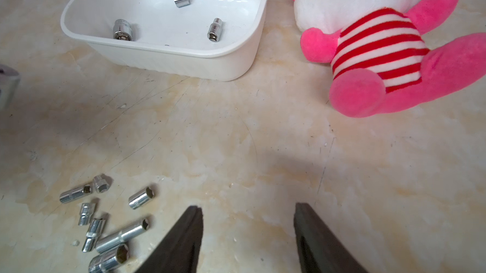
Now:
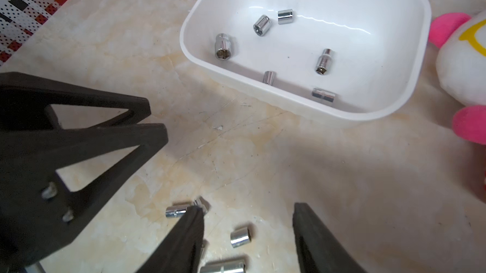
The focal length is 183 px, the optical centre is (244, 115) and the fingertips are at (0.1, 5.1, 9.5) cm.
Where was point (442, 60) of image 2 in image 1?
[295, 8]
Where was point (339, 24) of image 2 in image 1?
[228, 0]
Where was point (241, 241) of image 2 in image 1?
[140, 200]
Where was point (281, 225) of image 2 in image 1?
[183, 177]
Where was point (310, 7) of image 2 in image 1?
out of view
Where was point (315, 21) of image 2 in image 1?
[209, 0]
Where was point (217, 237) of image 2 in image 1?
[120, 207]
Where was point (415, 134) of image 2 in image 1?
[291, 73]
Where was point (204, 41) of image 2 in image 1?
[100, 27]
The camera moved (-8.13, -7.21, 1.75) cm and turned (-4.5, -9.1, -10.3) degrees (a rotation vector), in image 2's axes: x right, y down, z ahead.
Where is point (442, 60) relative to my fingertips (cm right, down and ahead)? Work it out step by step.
In image 1: (295, 8)
Lens distortion: small
With the camera's turn undone = (295, 8) rotated by (4.5, 9.1, 10.3) degrees = (354, -6)
Shift in x = 354 − 442 = -88 px
Pixels from centre = 354 − 244 = 110 px
Depth = (focal length × move right − pixels from centre × move ahead) / shift = (183 × (-8.13) − 110 × 1.75) / (-88) = (-1487.79 − 192.5) / (-88) = -1680.29 / (-88) = 19.1 cm
Right of the camera ≈ 20.7 cm
Down from the camera ≈ -5.3 cm
Offset = (right, down, depth) − fingertips = (20.7, -5.3, 19.1) − (0.1, 5.1, 9.5) = (20.6, -10.4, 9.6) cm
Is that point where the fingertips would close? no
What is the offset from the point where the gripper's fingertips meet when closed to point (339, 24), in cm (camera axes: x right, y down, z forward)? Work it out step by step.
In image 1: (228, 0)
Lens distortion: small
With the camera's turn undone = (228, 0) rotated by (4.5, 9.1, 10.3) degrees = (280, -21)
Shift in x = 280 − 339 = -59 px
Pixels from centre = 280 − 244 = 36 px
Depth = (focal length × move right − pixels from centre × move ahead) / shift = (183 × (-8.13) − 36 × 1.75) / (-59) = (-1487.79 − 63) / (-59) = -1550.79 / (-59) = 26.3 cm
Right of the camera ≈ 13.6 cm
Down from the camera ≈ -12.1 cm
Offset = (right, down, depth) − fingertips = (13.6, -12.1, 26.3) − (0.1, 5.1, 9.5) = (13.5, -17.2, 16.8) cm
Is that point where the fingertips would close? no
